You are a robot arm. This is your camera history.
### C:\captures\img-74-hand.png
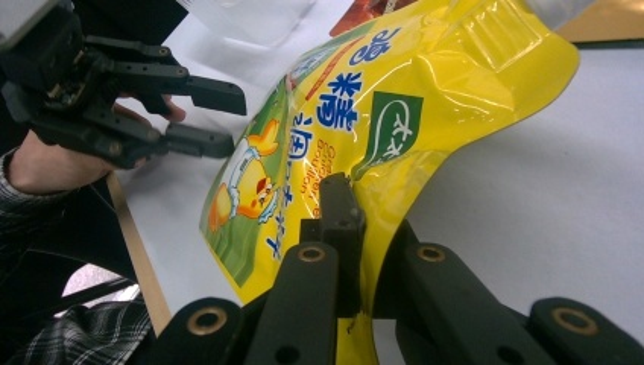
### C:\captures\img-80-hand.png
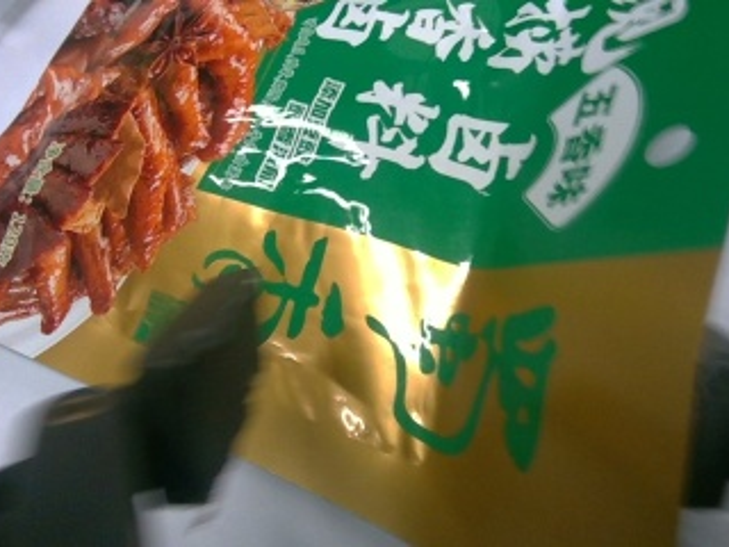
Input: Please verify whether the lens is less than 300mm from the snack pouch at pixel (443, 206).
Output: Yes.
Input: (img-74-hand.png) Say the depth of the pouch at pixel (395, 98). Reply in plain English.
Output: Its depth is about 92mm.
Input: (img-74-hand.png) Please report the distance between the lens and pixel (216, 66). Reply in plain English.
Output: The camera is 334mm from pixel (216, 66).
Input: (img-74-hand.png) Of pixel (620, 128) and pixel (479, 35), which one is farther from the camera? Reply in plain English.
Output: The more distant is pixel (620, 128).
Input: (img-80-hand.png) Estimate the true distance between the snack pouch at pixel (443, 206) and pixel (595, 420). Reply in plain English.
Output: About 57mm apart.
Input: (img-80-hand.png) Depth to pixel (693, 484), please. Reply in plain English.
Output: 68mm, roughly.
